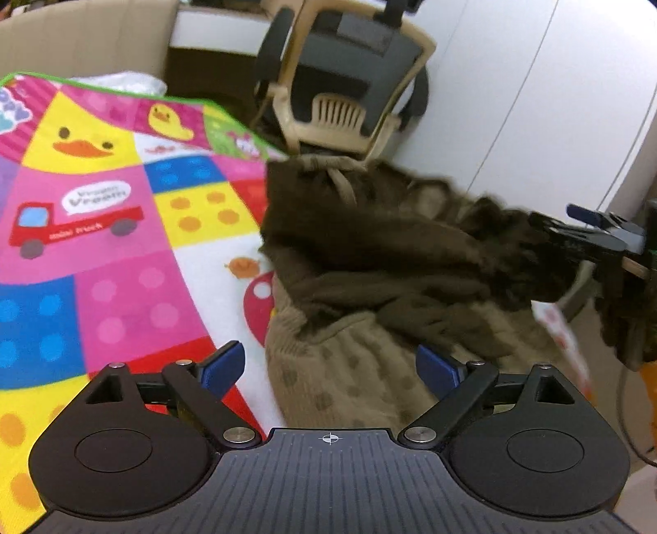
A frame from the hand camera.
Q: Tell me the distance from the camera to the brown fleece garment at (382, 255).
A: The distance between the lens and the brown fleece garment at (382, 255) is 9.4 inches.
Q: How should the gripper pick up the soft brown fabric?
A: Pinch a raised fold and lift slowly.
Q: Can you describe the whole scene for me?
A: A gripper with two dark jaws and blue tips points toward a bright, cartoon-patterned mat and a bunched-up pile of brown fabric. Behind them is an office-style chair with a beige frame and a dark back, near plain white panels. Part of another dark device with a blue tip shows at the right.
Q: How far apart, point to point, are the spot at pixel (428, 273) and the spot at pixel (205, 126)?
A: The real-world distance between the spot at pixel (428, 273) and the spot at pixel (205, 126) is approximately 26.0 inches.
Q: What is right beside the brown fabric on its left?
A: A colourful mat with cartoon pictures is next to it on the left.
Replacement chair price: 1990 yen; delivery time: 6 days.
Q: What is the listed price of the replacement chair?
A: The replacement chair is listed at 1990 yen.
